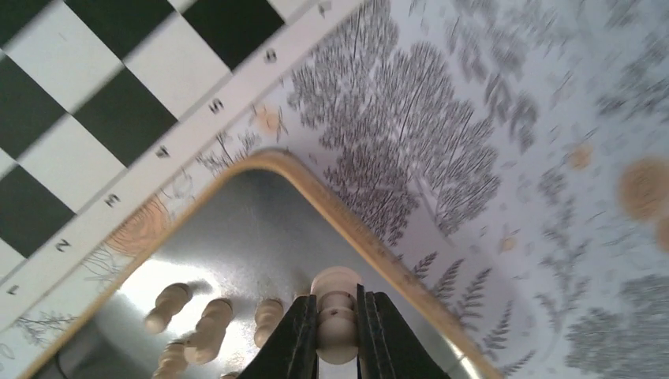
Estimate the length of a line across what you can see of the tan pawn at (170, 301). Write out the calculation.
Physical size ≈ 3.1 cm
Opposite edges: (147, 329), (185, 284)
Size in the image = √((185 - 147)² + (329 - 284)²) = 59 px
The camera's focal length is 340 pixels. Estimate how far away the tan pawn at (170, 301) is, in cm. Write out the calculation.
Distance from the camera = focal length · physical size / size in the image = 340 · 3.1 / 59 = 17.9 cm
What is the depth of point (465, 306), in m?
0.21
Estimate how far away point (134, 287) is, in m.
0.18
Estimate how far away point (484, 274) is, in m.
0.21
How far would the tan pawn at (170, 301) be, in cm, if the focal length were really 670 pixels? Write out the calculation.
Distance from the camera = focal length · physical size / size in the image = 670 · 3.1 / 59 = 35.2 cm
